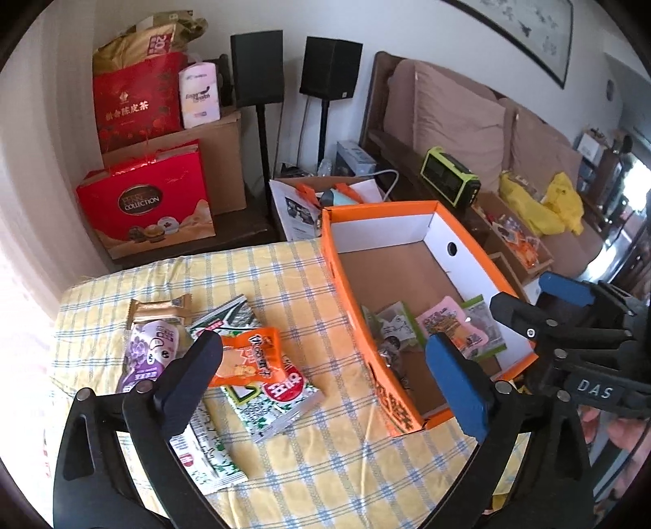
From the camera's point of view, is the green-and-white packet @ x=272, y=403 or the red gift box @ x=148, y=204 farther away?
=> The red gift box is farther.
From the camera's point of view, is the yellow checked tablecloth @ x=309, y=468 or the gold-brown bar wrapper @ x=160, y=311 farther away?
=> The gold-brown bar wrapper is farther.
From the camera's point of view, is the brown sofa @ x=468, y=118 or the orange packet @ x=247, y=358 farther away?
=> The brown sofa is farther.
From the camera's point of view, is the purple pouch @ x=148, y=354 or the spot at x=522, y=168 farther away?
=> The spot at x=522, y=168 is farther.
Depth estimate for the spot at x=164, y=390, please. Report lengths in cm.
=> It's 6.2 cm away.
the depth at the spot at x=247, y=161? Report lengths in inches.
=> It's about 34.1 in away.
